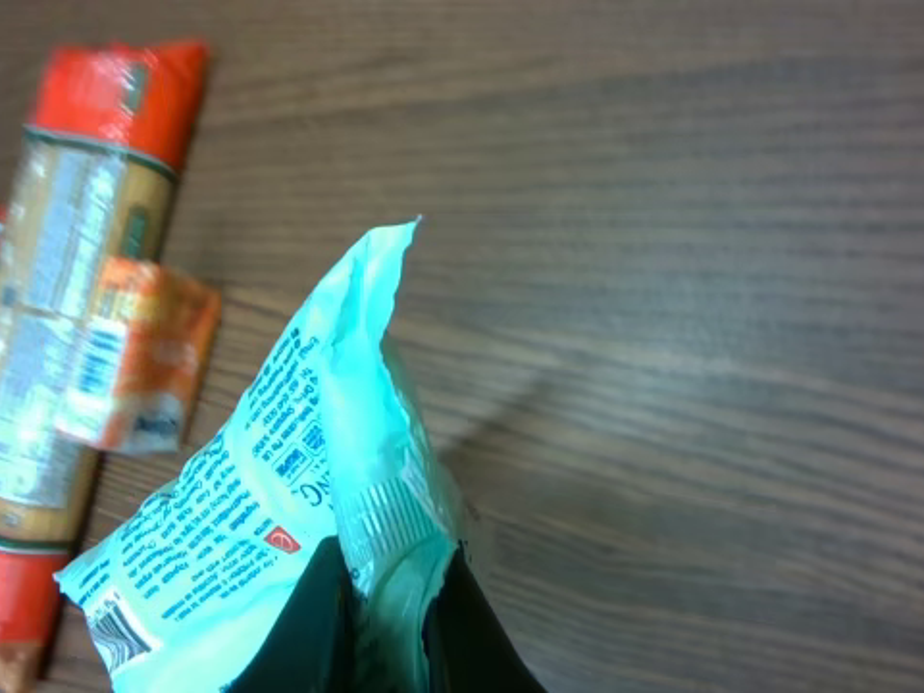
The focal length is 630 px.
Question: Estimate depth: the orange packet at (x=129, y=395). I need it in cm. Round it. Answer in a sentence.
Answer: Relative to the camera, the orange packet at (x=129, y=395) sits at a depth of 24 centimeters.

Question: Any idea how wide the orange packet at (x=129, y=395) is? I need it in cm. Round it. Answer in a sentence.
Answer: The orange packet at (x=129, y=395) is approximately 5 centimeters in width.

